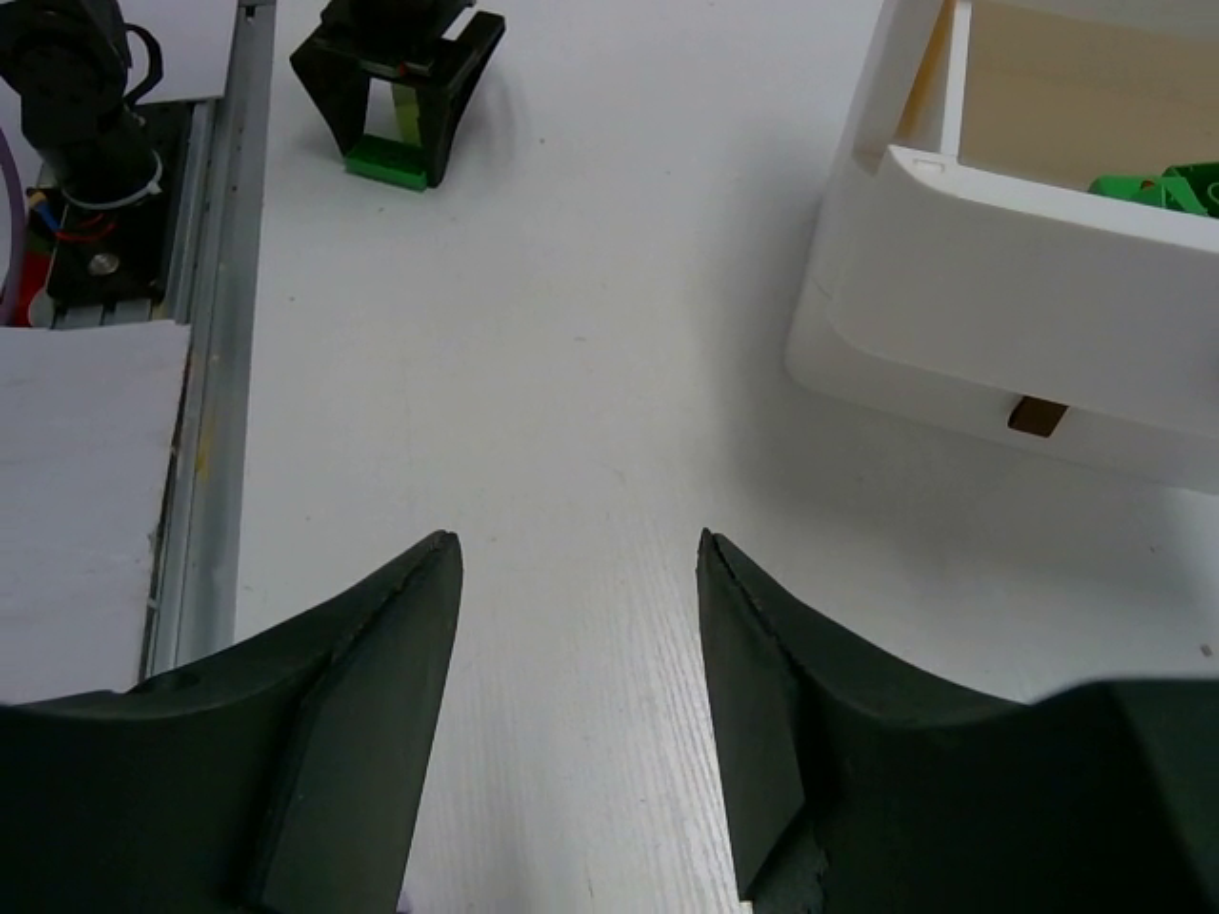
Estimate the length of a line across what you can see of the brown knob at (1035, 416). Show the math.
Real size ≈ 2.3 cm
Opposite edges: (1014, 411), (1058, 422)
Apparent size = √((1058 - 1014)² + (422 - 411)²) = 45 px
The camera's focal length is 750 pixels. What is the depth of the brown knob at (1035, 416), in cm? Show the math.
Depth = focal length · real size / apparent size = 750 · 2.3 / 45 = 38.3 cm
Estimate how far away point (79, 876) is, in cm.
4.8
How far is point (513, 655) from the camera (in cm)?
36.7
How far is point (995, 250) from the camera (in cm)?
22.4
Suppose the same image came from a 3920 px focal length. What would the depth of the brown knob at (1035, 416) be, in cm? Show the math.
Depth = focal length · real size / apparent size = 3920 · 2.3 / 45 = 200.4 cm
